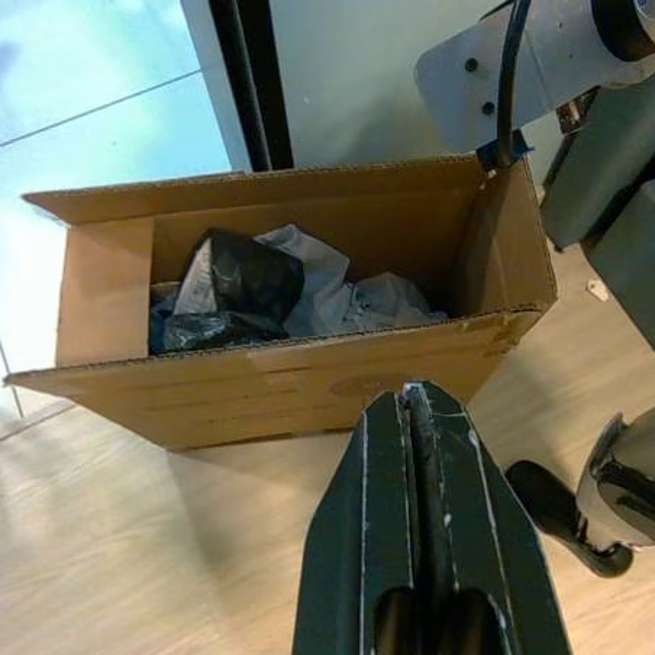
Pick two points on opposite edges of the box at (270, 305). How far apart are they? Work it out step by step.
Physical size ≈ 42.8 cm
Opposite edges: (59, 326), (552, 278)
Size in the image = sqrt((552 - 59)^2 + (326 - 278)^2) = 495 px
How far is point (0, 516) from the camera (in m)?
0.750
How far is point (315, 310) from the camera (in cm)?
68.1
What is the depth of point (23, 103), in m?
0.969
